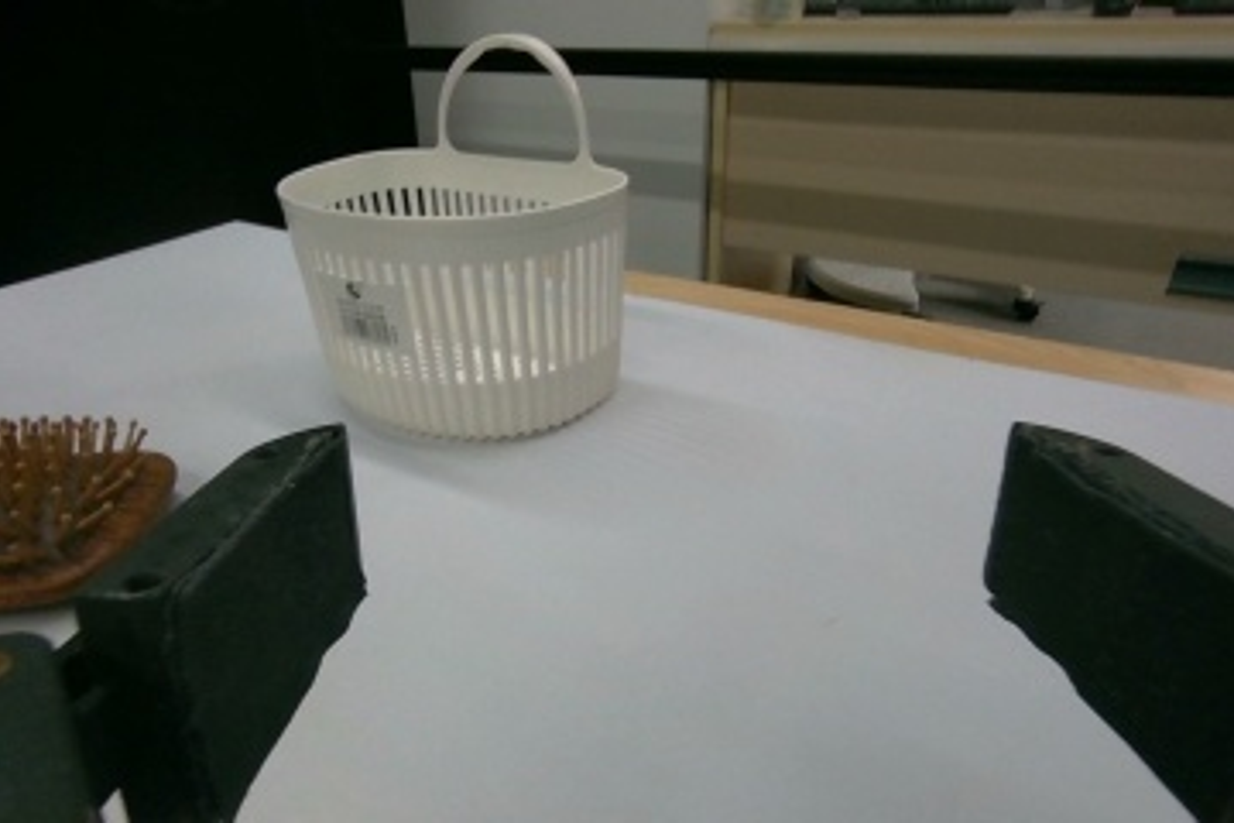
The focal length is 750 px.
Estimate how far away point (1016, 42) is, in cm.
110.9
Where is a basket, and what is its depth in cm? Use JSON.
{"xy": [457, 245], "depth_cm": 27.6}
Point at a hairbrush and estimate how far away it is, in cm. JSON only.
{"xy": [22, 498], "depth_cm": 24.3}
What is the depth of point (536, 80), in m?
1.559
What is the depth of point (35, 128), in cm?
121.9
